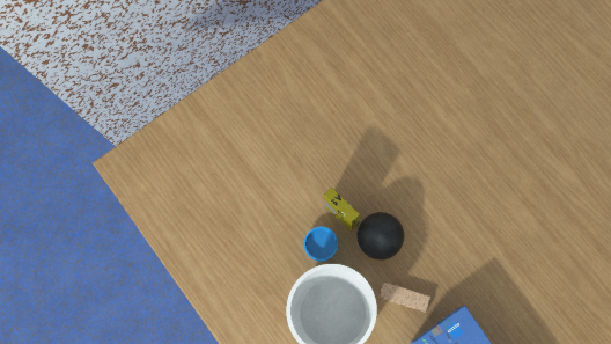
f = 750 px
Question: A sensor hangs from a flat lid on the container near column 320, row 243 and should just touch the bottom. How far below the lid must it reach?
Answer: 1.3 cm

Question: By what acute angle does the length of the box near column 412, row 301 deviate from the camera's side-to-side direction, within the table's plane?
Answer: 18°

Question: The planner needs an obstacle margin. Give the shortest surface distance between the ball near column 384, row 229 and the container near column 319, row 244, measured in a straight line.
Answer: 2.4 cm

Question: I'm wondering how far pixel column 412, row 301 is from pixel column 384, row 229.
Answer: 9.5 cm

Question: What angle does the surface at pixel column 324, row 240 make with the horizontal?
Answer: 1°

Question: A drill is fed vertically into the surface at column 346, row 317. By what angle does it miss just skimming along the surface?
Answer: 90°

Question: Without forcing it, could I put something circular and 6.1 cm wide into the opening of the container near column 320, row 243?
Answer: nope

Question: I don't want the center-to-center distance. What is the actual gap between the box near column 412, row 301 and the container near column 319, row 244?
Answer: 6.7 cm

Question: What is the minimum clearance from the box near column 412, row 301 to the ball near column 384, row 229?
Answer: 2.6 cm

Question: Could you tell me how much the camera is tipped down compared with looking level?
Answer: 77°

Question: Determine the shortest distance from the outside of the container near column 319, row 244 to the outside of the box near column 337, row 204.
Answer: 1.7 cm

